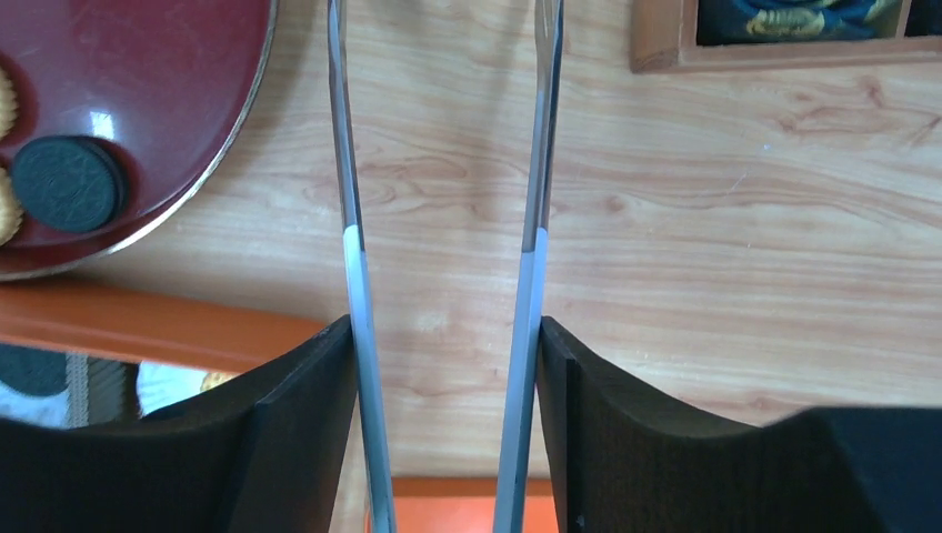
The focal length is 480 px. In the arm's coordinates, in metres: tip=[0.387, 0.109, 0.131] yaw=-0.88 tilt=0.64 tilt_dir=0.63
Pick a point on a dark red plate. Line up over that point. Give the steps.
Dark red plate: pixel (136, 71)
Spot straight below the gripper: (447, 253)
Error right in the image ≈ -0.143 m
Error up in the image ≈ 0.089 m
Image right, in the arm's axes = (cos(yaw), sin(yaw)) = (cos(-0.88), sin(-0.88)) = (0.637, -0.771)
Image up, in the arm's axes = (-sin(yaw), cos(yaw)) = (0.771, 0.637)
Move = error right × image right + error up × image up = -0.143 × (0.637, -0.771) + 0.089 × (0.771, 0.637) = (-0.022, 0.167) m
Goal = tip + move = (0.387, 0.109) + (-0.022, 0.167) = (0.365, 0.276) m
Distance to move = √((-0.022)² + 0.167²) = 0.168 m
Lined up already (within 0.02 m)? 0.168 ≥ 0.02, so no
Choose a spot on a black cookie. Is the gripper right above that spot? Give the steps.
Black cookie: pixel (70, 183)
Spot straight below the gripper: (447, 253)
Error right in the image ≈ -0.174 m
Error up in the image ≈ 0.039 m
Image right, in the arm's axes = (cos(yaw), sin(yaw)) = (cos(-0.88), sin(-0.88)) = (0.637, -0.771)
Image up, in the arm's axes = (-sin(yaw), cos(yaw)) = (0.771, 0.637)
Move = error right × image right + error up × image up = -0.174 × (0.637, -0.771) + 0.039 × (0.771, 0.637) = (-0.081, 0.159) m
Goal = tip + move = (0.387, 0.109) + (-0.081, 0.159) = (0.306, 0.268) m
Distance to move = √((-0.081)² + 0.159²) = 0.178 m
Lined up (within 0.02 m)? 0.178 ≥ 0.02, so no
